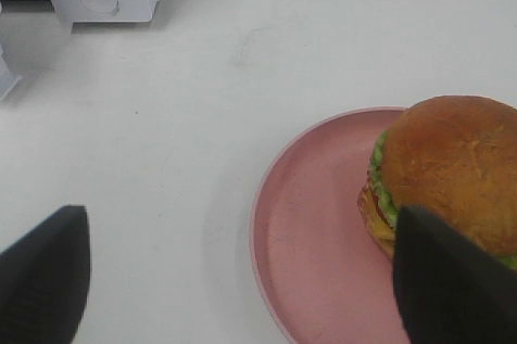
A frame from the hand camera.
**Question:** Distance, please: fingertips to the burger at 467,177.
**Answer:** 208 millimetres

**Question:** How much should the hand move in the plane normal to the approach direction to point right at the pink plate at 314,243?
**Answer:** Right: 53 millimetres, down: 153 millimetres

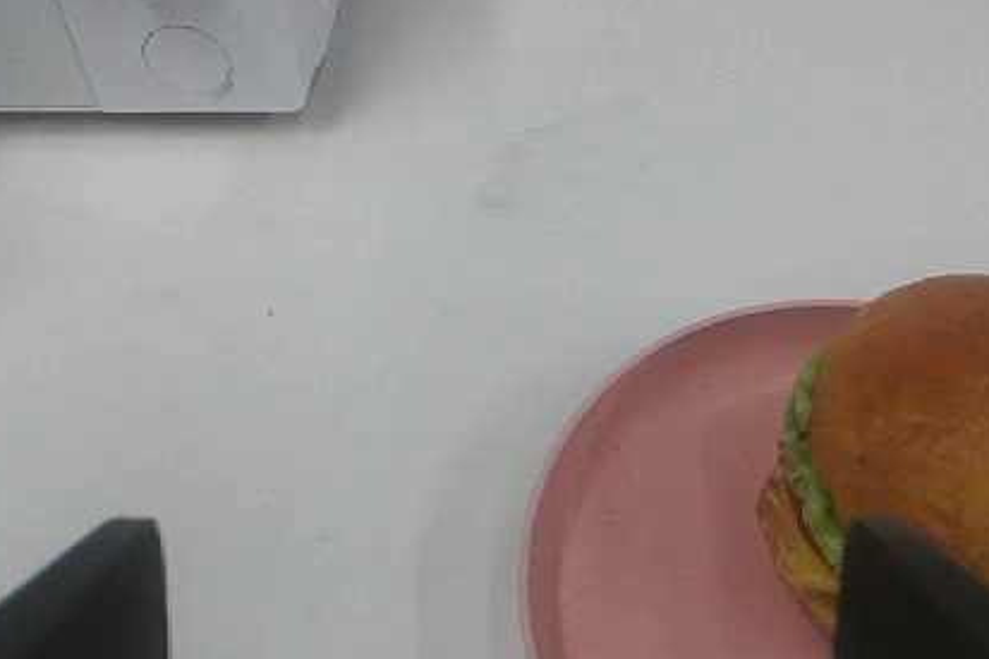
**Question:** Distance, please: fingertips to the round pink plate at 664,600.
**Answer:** 268 millimetres

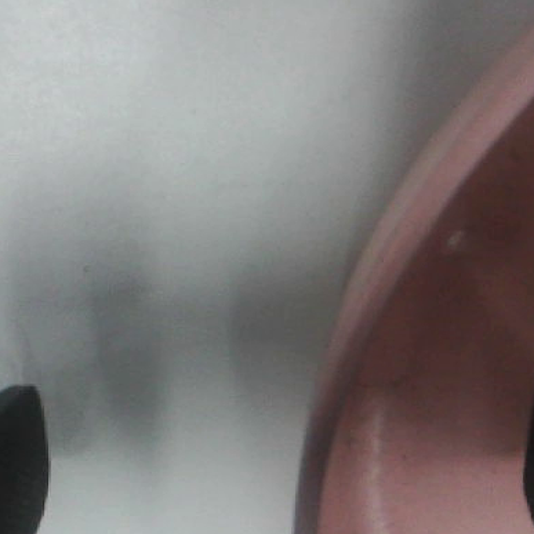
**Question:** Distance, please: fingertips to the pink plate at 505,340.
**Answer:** 41 millimetres

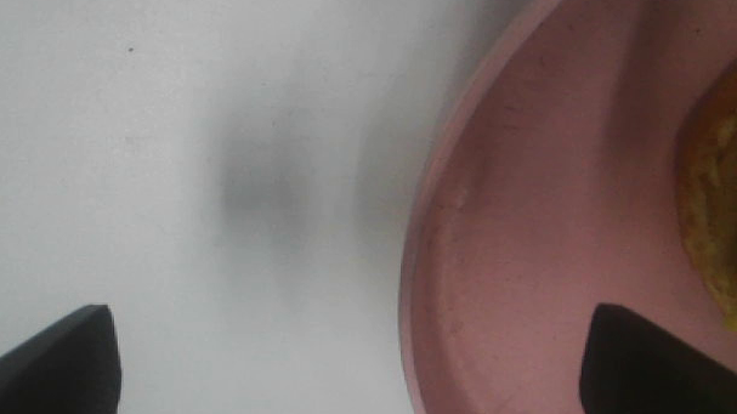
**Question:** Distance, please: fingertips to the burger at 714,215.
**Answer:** 106 millimetres

